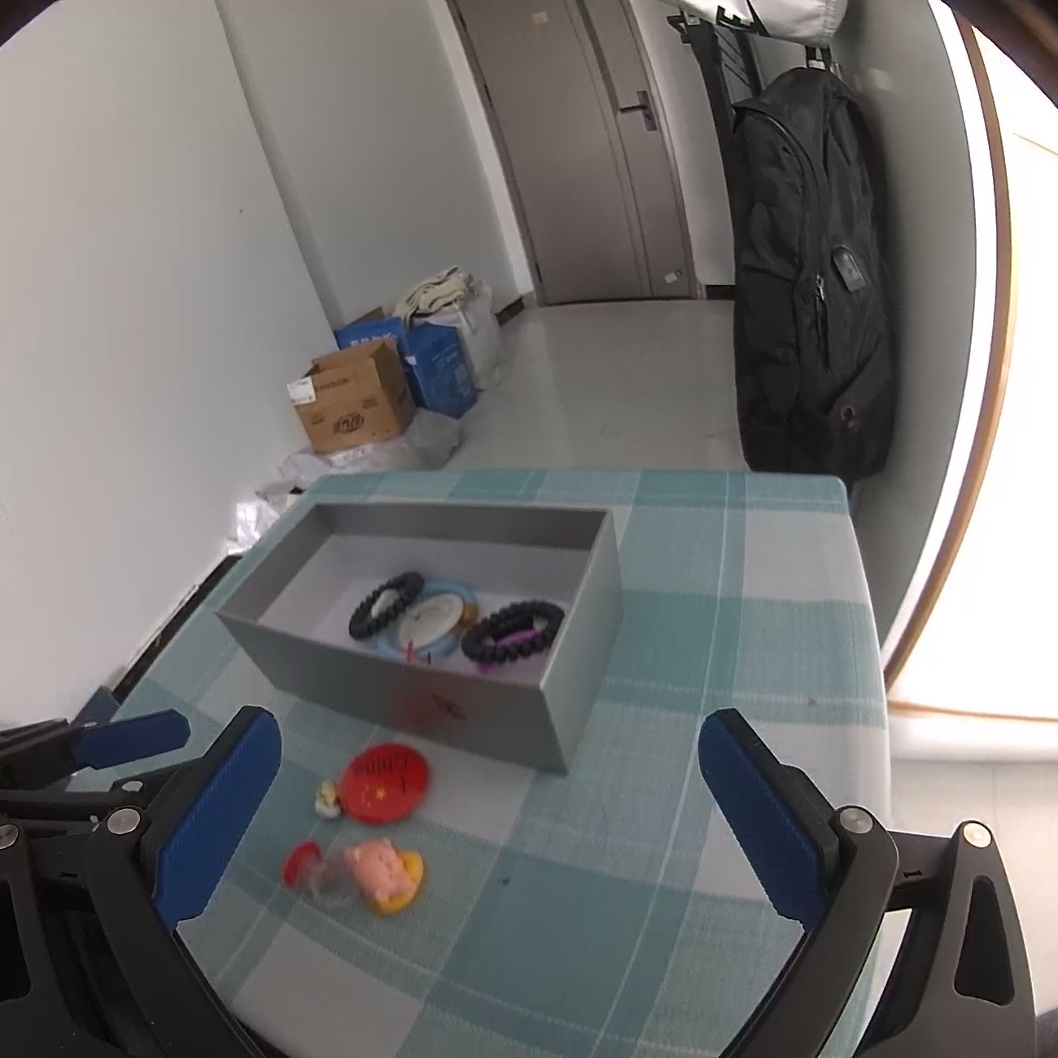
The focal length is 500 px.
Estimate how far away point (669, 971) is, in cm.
11.8
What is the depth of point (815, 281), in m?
0.300
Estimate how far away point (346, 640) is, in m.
0.279
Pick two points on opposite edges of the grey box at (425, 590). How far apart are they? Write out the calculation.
True size: about 11.3 cm
Edges: (387, 726), (450, 504)
Size in pixels = sqrt((450 - 387)^2 + (726 - 504)^2) = 231 px
